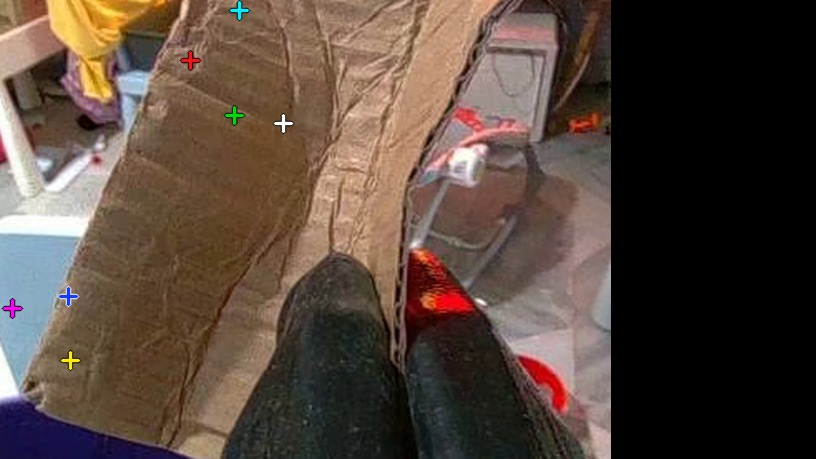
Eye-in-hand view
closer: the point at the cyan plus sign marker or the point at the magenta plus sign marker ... point at the cyan plus sign marker
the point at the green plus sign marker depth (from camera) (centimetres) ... 15.1
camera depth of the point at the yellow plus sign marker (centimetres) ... 13.3
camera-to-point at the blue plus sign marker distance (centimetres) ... 14.0
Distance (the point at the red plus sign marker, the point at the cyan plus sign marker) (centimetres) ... 1.7
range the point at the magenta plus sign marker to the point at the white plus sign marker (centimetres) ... 43.7
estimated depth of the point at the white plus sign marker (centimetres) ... 15.3
